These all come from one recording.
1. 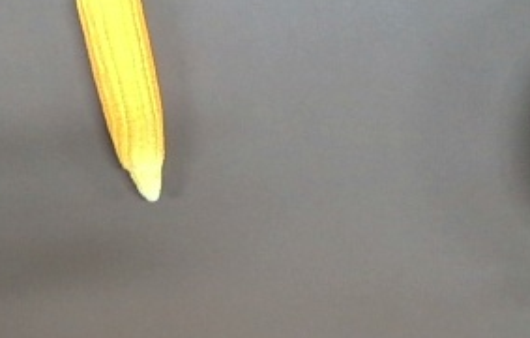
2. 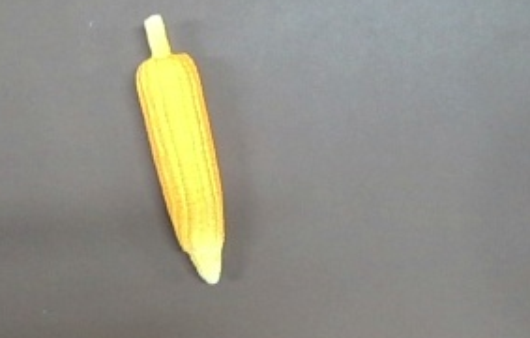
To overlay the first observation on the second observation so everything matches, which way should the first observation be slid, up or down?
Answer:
down
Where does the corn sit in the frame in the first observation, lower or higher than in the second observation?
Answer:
higher
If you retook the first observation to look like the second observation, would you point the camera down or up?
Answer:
up
